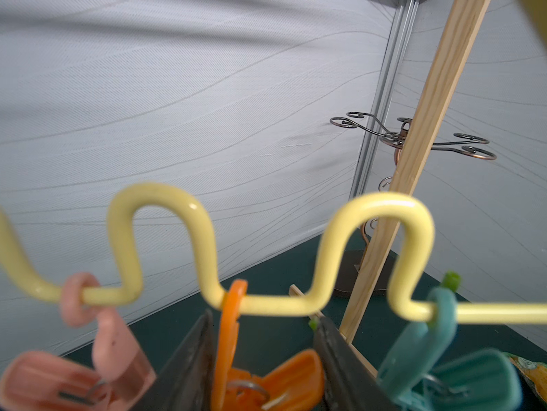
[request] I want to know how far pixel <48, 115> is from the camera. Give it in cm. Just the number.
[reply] 25.6
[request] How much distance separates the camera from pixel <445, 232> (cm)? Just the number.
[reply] 58.2
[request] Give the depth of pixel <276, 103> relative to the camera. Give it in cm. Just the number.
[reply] 43.3
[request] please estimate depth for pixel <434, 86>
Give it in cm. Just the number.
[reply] 22.5
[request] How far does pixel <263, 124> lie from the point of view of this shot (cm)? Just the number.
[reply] 43.8
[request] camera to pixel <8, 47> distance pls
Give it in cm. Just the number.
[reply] 21.5
